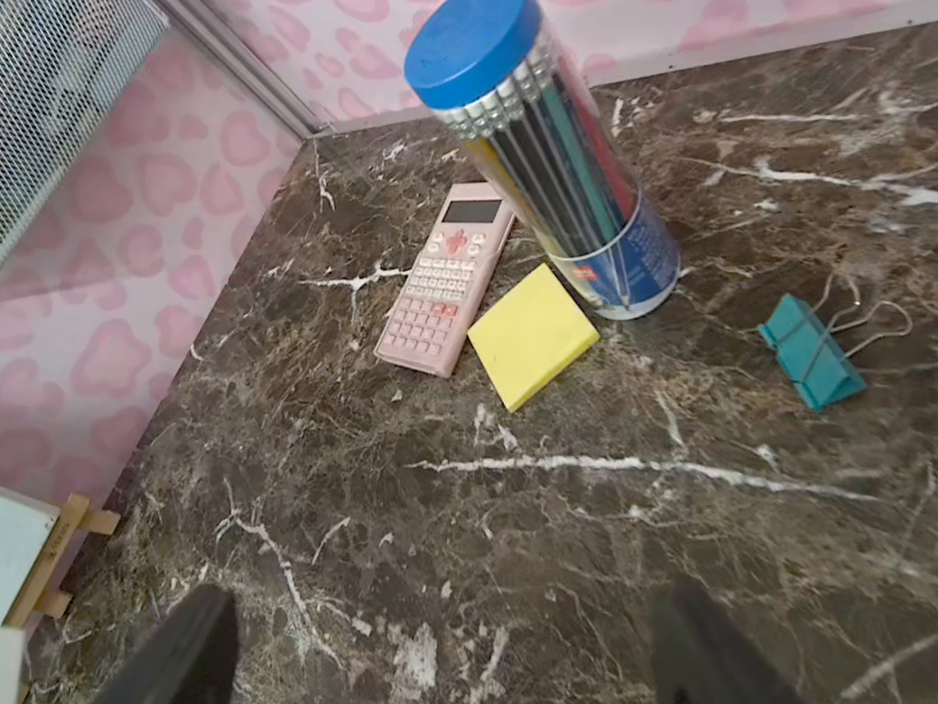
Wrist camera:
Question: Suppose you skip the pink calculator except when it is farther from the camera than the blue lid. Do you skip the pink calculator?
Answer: No

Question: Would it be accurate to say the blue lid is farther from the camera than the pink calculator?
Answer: No

